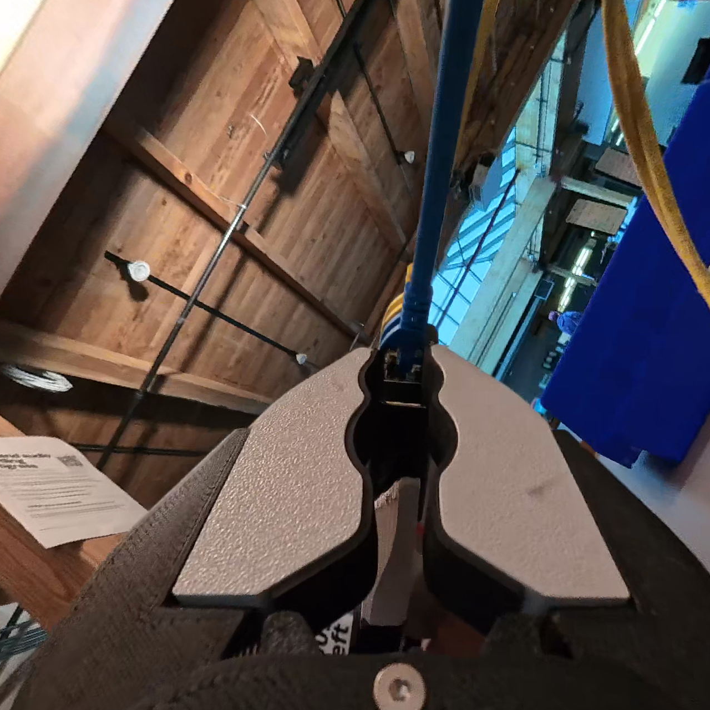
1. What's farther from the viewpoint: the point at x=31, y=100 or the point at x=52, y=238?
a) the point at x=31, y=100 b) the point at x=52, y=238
b)
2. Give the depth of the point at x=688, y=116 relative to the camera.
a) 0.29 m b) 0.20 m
a)
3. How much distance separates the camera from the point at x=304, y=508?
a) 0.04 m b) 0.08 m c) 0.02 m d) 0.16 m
b)
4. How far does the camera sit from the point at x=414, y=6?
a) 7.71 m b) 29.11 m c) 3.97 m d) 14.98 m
c)
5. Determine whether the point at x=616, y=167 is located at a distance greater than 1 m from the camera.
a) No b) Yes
b)
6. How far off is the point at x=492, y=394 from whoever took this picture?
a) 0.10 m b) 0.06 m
a)
